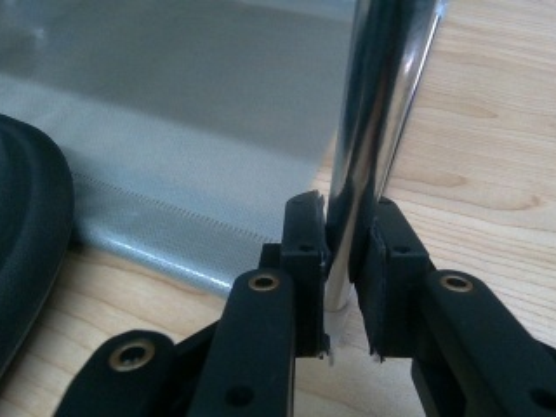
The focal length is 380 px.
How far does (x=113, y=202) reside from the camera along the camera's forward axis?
167 mm

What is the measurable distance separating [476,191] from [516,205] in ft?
0.060

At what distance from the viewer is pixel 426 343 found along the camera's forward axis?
0.236 feet

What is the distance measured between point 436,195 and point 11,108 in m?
0.227

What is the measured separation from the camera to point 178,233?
15.5cm

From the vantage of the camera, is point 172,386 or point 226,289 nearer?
point 172,386

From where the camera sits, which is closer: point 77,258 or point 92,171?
point 77,258

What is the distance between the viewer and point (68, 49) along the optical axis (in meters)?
0.248

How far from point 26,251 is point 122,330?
41 mm

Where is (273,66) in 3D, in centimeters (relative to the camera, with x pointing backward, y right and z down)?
(-23.1, -0.2, -8.7)

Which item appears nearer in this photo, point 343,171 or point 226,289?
point 343,171

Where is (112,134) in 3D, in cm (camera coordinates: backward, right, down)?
(-19.7, -8.4, -3.8)

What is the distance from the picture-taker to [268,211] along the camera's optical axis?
164 mm

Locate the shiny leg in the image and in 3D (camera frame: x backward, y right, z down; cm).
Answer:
(379,96), at (-5.9, 1.6, -1.8)

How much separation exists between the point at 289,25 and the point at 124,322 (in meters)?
0.218

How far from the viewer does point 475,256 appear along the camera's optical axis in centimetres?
15.1

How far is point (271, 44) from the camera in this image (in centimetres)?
24.8

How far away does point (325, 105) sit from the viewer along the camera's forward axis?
207 mm
